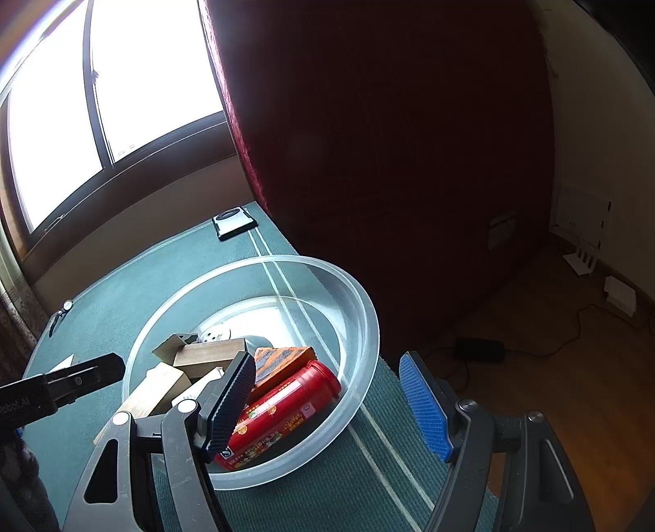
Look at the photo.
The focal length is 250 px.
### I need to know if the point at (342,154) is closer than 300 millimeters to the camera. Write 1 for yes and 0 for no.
0

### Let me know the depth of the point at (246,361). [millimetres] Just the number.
106

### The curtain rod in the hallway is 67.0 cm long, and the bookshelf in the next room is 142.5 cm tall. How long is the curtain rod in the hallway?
The curtain rod in the hallway is 67.0 cm long.

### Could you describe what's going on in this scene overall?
A gripper with blue-padded jaws is held over a table with a green striped cloth, where a clear round tub holds a red can and several small boxes or blocks. Bright light comes through a window on the left, next to a large dark red surface. On the right, a white device with antennas and some cables sit on a wooden floor.

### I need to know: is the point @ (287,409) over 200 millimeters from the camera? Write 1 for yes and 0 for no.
0

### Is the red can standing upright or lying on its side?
The red can is lying tilted on its side.

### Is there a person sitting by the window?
No, nobody is there.

